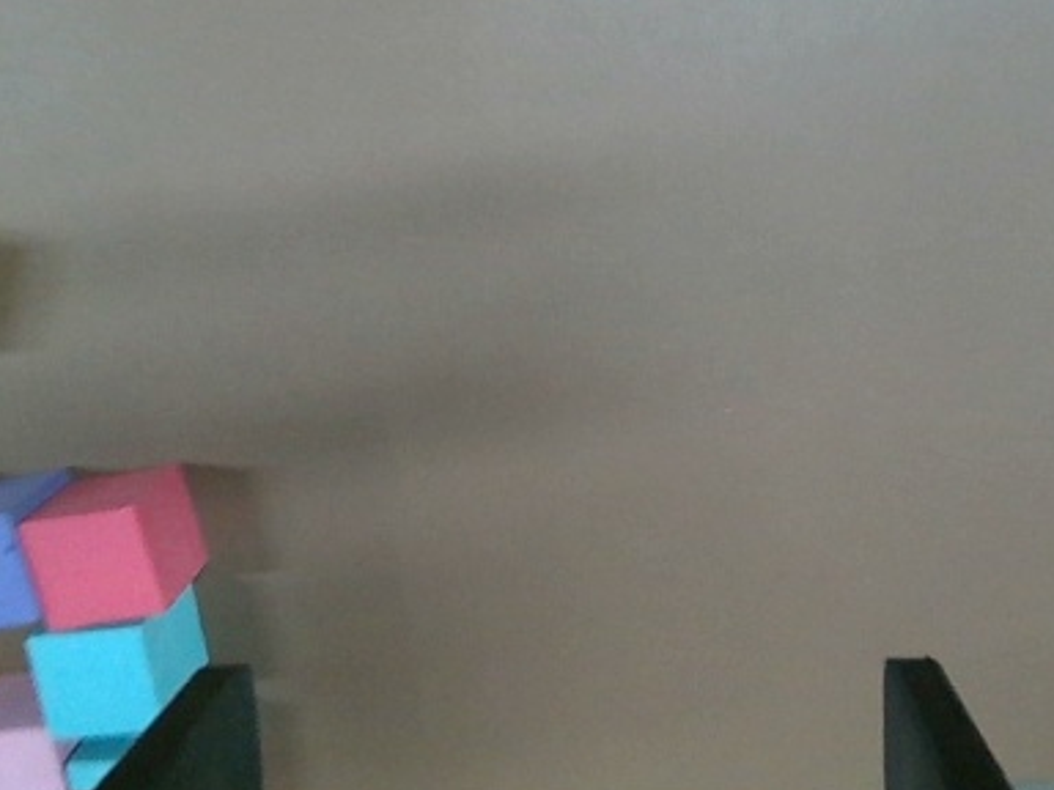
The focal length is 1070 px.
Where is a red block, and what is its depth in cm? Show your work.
Location: (116, 549)
Edges: (93, 477), (136, 619)
Apparent span = √((136 - 93)² + (619 - 477)²) = 148 px
True span ≈ 7.7 cm
Distance = focal length · true span / apparent span = 1070 · 7.7 / 148 = 55.7 cm
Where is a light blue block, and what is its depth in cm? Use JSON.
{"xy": [108, 681], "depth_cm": 52.7}
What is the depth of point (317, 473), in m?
0.568
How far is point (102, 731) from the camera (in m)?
0.533
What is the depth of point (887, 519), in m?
0.581
